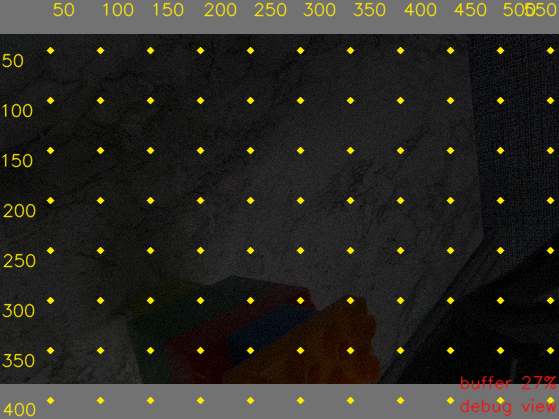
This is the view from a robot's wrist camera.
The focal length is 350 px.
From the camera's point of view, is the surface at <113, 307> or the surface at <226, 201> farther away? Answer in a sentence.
It would be the surface at <226, 201>.
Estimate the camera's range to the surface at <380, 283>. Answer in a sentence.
It's 381 millimetres away.
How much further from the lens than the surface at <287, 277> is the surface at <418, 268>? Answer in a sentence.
The gap is 168 millimetres.
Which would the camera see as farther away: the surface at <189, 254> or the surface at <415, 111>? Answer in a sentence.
I think the surface at <415, 111>.
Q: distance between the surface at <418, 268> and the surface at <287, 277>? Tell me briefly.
Looks like 238 millimetres.
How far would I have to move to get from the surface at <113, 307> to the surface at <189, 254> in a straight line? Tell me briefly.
Around 53 millimetres.
